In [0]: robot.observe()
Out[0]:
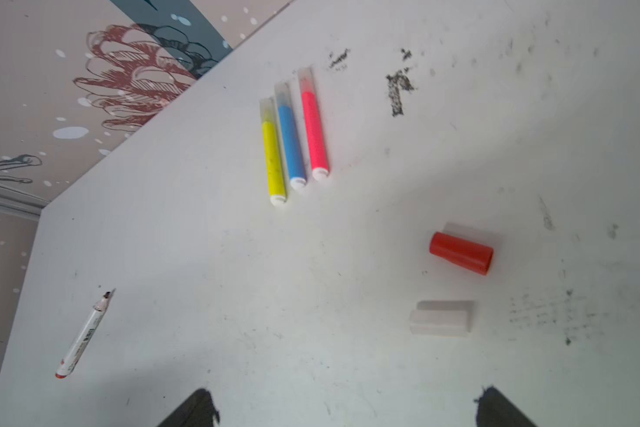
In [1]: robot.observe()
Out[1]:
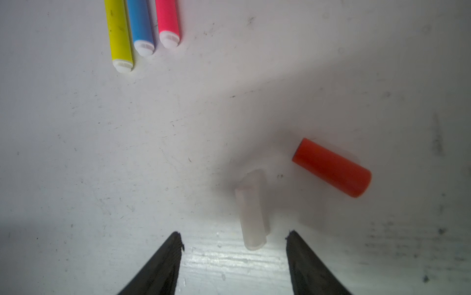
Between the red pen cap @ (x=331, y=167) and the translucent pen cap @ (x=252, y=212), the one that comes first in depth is the red pen cap.
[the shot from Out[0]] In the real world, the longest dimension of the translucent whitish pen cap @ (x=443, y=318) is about 4 centimeters.
